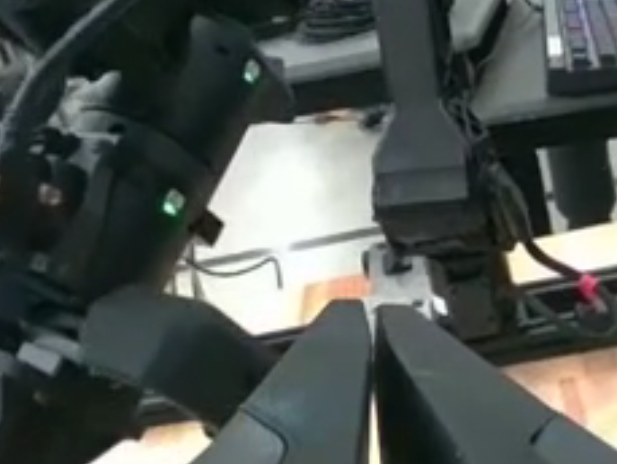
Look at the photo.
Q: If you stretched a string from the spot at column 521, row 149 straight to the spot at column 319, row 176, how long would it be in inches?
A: 99.3
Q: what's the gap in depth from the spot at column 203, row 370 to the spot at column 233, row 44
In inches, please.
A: 3.3
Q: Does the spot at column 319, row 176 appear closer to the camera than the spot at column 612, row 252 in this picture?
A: No
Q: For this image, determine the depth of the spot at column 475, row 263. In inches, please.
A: 23.2
